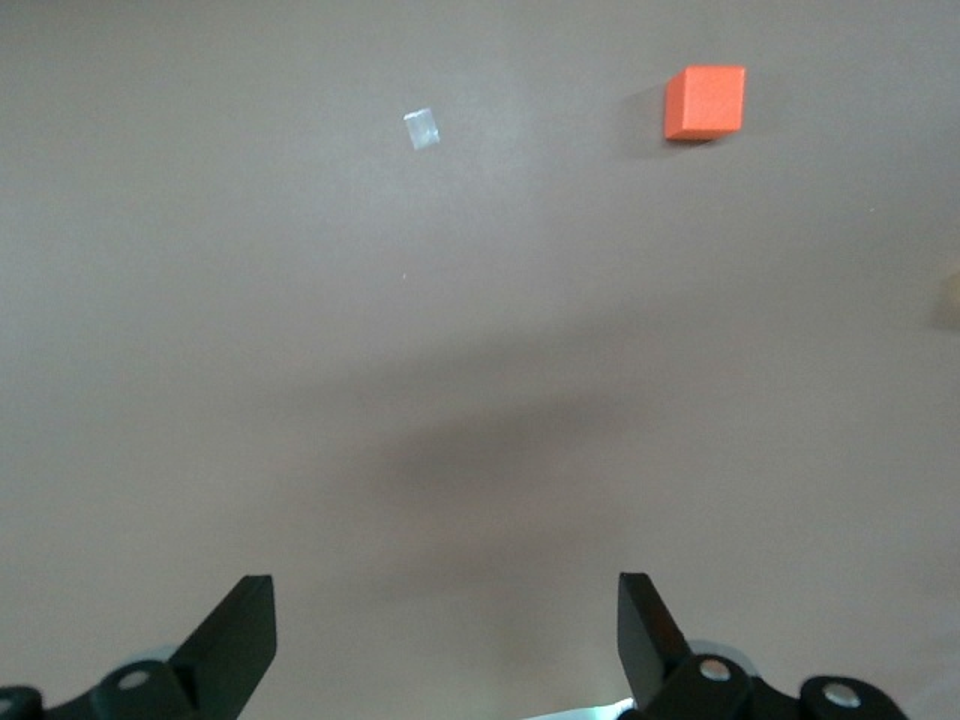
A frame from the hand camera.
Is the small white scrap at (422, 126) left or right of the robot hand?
Should be left.
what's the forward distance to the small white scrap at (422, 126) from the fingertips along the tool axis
14.6 inches.
